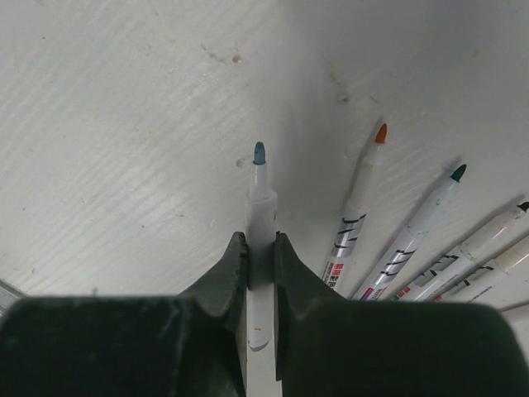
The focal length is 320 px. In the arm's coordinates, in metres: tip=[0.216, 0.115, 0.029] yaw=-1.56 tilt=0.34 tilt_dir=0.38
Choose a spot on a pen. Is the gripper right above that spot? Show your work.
Pen: pixel (410, 237)
Where the gripper would land: (265, 226)
Offset right in the image ≈ 0.066 m
Offset up in the image ≈ 0.005 m (as if seen from straight overhead; perspective puts the point's pixel below the landing spot)
Image right, in the arm's axes = (cos(yaw), sin(yaw)) = (cos(-1.56), sin(-1.56)) = (0.011, -1.000)
Image up, in the arm's axes = (-sin(yaw), cos(yaw)) = (1.000, 0.011)
Move = offset right × image right + offset up × image up = 0.066 × (0.011, -1.000) + 0.005 × (1.000, 0.011) = (0.006, -0.066) m
Goal = tip + move = (0.216, 0.115) + (0.006, -0.066) = (0.222, 0.049) m
Distance to move = √(0.006² + (-0.066)²) = 0.066 m
Lined up (within 0.02 m)? 0.066 ≥ 0.02, so no
